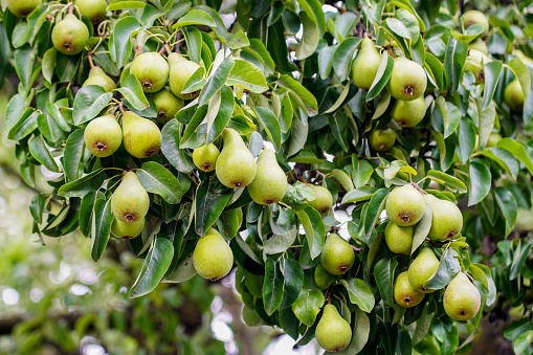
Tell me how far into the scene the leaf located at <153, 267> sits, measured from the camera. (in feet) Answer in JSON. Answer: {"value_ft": 3.8}
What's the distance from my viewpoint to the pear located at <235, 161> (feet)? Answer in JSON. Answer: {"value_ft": 3.5}
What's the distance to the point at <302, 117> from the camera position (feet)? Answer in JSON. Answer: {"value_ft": 4.5}
